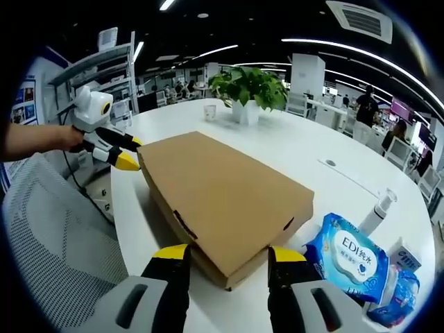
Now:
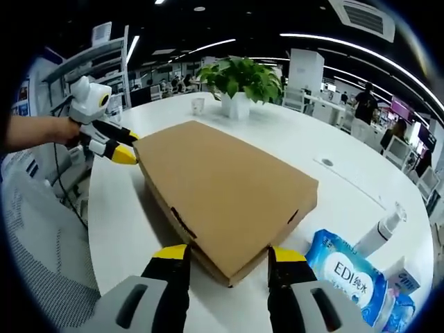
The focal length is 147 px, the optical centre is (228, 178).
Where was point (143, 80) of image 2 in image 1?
[146, 86]
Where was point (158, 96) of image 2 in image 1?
[163, 101]
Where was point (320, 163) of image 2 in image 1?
[323, 163]
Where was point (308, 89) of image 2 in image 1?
[310, 93]
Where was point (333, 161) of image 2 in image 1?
[336, 163]
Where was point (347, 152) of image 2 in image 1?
[349, 154]
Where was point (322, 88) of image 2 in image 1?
[324, 92]
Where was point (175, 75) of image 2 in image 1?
[178, 81]
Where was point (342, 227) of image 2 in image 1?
[345, 215]
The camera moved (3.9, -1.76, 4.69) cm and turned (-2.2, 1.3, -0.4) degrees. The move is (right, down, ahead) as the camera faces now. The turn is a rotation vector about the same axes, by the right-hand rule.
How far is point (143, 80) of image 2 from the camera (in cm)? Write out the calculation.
Match in image 1: (146, 86)
Lens distortion: too large to triangulate
Estimated depth ≈ 420.2 cm
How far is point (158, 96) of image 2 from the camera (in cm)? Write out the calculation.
Match in image 1: (163, 101)
Lens distortion: too large to triangulate
Estimated depth ≈ 391.5 cm
